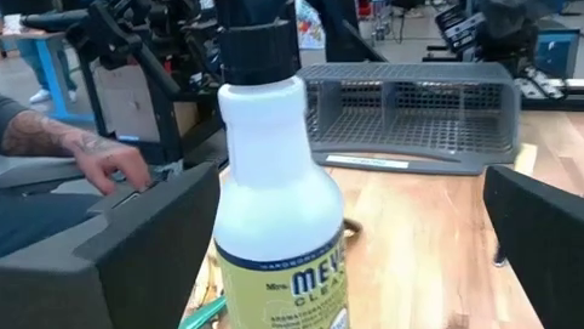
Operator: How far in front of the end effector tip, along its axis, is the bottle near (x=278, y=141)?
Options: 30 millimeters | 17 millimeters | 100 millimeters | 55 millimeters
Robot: 55 millimeters
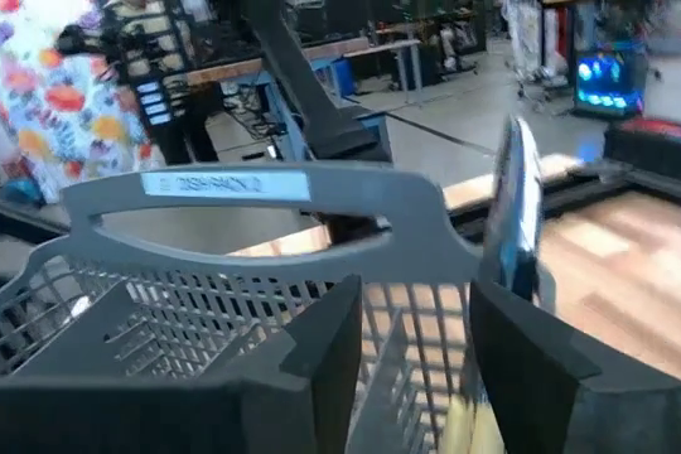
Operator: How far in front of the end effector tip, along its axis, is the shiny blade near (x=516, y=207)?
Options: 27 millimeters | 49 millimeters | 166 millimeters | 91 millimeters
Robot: 27 millimeters
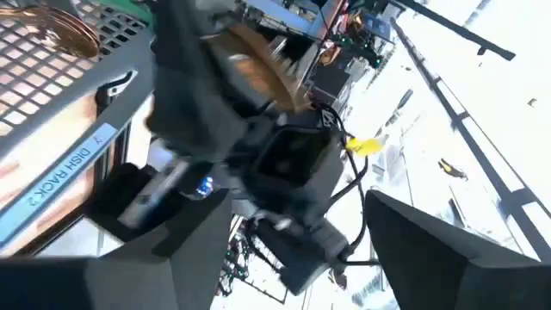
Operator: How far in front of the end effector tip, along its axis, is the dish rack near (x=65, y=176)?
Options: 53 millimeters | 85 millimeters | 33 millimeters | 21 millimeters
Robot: 85 millimeters
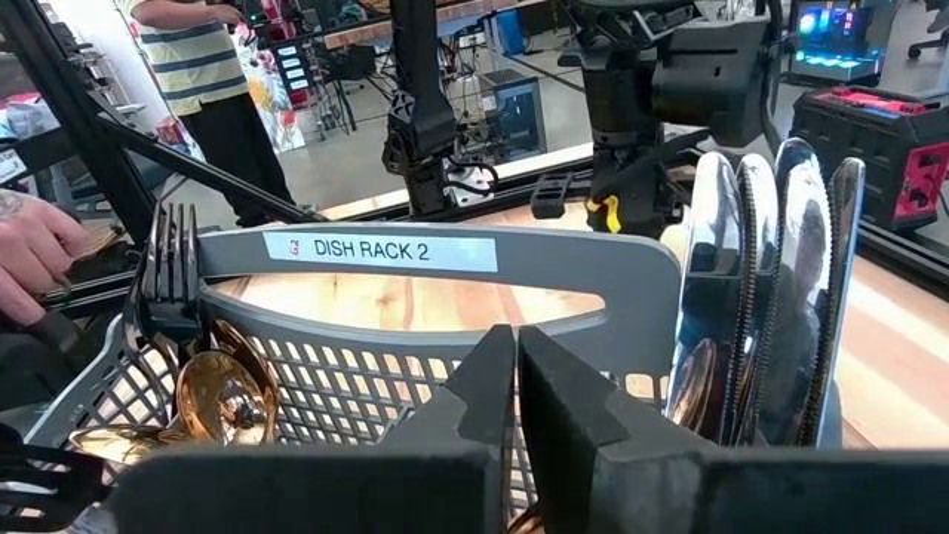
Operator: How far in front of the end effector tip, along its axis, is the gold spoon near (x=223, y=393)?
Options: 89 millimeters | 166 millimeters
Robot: 89 millimeters
